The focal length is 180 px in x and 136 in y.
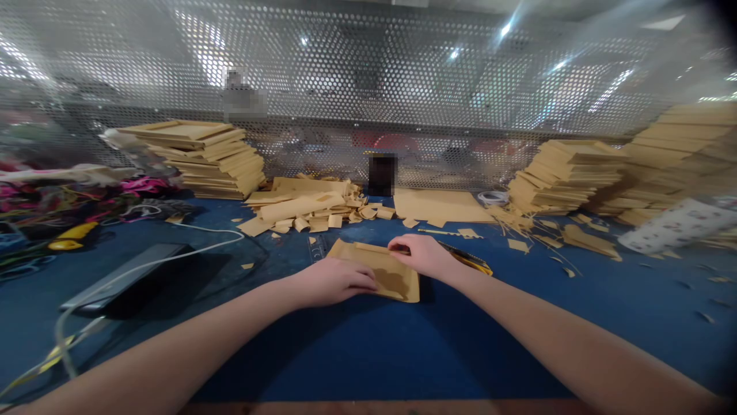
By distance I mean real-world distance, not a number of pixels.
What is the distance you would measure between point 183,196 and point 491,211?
0.90m

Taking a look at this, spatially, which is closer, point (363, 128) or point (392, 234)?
point (392, 234)

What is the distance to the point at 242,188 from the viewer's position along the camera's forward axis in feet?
1.60

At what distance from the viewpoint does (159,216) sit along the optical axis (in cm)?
41.7

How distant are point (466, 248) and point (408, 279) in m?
0.18

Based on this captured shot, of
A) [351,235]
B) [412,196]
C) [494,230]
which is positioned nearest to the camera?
[351,235]

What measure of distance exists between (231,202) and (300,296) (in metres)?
0.45

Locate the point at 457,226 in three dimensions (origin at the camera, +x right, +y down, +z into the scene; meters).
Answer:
(0.217, 0.067, 0.470)

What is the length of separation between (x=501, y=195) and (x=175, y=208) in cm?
94.7

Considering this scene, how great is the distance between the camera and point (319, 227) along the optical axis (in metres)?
0.43

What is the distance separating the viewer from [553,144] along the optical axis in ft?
1.50

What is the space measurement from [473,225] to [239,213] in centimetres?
61.9

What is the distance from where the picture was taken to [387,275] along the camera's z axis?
1.084 feet

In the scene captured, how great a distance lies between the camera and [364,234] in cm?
42.0

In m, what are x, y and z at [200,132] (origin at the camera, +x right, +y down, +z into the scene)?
(-0.362, -0.202, 0.370)

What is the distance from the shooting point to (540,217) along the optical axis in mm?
530

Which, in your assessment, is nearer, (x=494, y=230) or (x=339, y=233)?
(x=339, y=233)

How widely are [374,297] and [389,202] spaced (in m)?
0.35

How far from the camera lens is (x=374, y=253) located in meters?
0.37

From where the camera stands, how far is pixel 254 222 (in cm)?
43.1

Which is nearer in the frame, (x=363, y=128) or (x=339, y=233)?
(x=339, y=233)

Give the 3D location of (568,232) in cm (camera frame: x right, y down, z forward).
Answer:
(50.2, 8.7, 46.4)

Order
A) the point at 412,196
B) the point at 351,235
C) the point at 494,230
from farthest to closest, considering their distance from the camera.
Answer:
the point at 412,196 > the point at 494,230 > the point at 351,235
